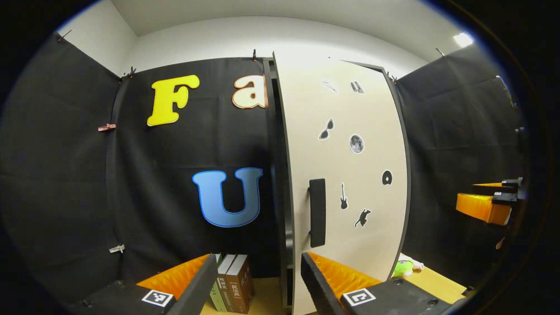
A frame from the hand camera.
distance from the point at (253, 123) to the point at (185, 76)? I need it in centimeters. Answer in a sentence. The point at (253, 123) and the point at (185, 76) sit about 48.7 centimeters from each other.
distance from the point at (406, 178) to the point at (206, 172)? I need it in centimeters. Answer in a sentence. The point at (406, 178) and the point at (206, 172) sit about 76.6 centimeters from each other.
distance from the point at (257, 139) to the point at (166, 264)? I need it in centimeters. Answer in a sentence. The point at (257, 139) and the point at (166, 264) sit about 86.6 centimeters from each other.
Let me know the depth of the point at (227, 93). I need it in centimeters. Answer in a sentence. From the viewpoint of this photo, the point at (227, 93) is 82.3 centimeters away.
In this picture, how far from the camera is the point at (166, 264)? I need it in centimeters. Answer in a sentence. The point at (166, 264) has a depth from the camera of 60.4 centimeters.
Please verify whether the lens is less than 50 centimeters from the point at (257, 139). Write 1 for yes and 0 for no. 0
